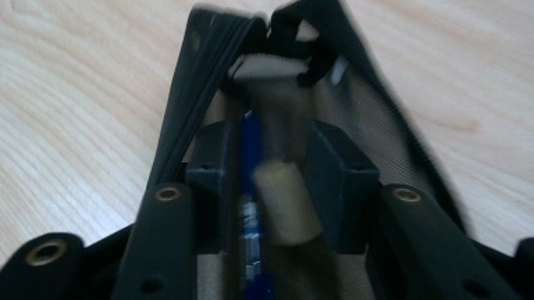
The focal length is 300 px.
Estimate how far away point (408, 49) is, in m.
0.172
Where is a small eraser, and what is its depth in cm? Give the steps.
Position in the image: (287, 206)
Opposite edges: (267, 161), (298, 243)
Size in the image = √((298 - 267)² + (243 - 161)²) = 88 px
Physical size ≈ 3.9 cm
Distance from the camera = focal length · physical size / size in the image = 300 · 3.9 / 88 = 13.3 cm
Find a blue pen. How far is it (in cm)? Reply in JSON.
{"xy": [251, 121], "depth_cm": 16.1}
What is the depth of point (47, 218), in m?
0.161
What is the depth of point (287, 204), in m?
0.127
